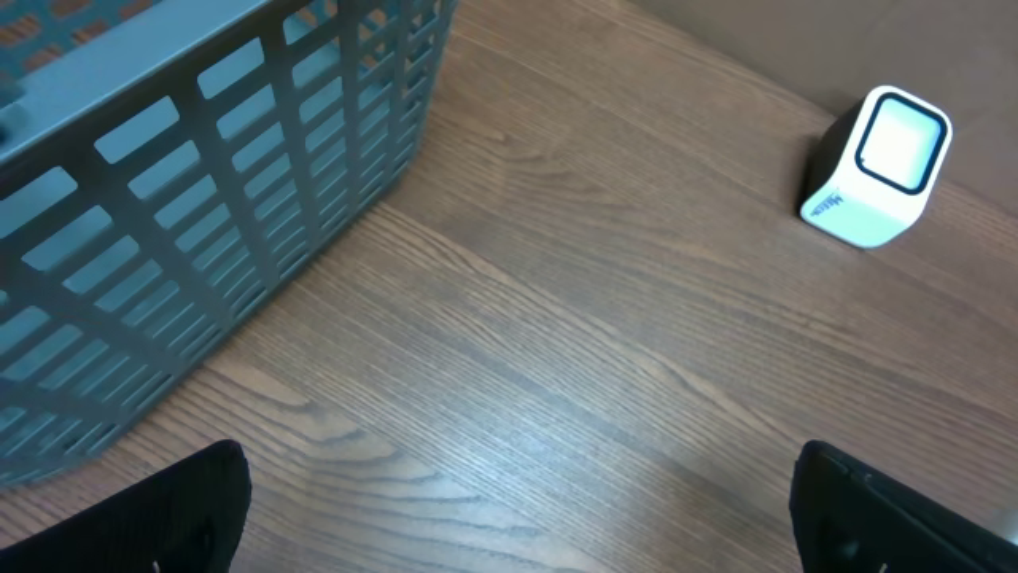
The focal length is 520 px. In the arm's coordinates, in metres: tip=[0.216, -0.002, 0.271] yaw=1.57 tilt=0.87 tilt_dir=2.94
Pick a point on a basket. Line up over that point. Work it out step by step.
Basket: at (217, 129)
Where the gripper would land: (411, 492)
Gap right in the picture: about -0.091 m
Gap up in the picture: about 0.118 m
Picture right, in the arm's axes = (cos(yaw), sin(yaw)) = (cos(1.57), sin(1.57)) = (0.001, 1.000)
Picture up, in the arm's axes = (-sin(yaw), cos(yaw)) = (-1.000, 0.001)
Move = gap right * picture right + gap up * picture up = -0.091 * (0.001, 1.000) + 0.118 * (-1.000, 0.001) = (-0.118, -0.091) m
Target = tip + move = (0.216, -0.002) + (-0.118, -0.091) = (0.098, -0.093) m
Length of the move = sqrt((-0.118)^2 + (-0.091)^2) = 0.149 m
Lined up before moving (within 0.02 m)? 0.149 >= 0.02, so no
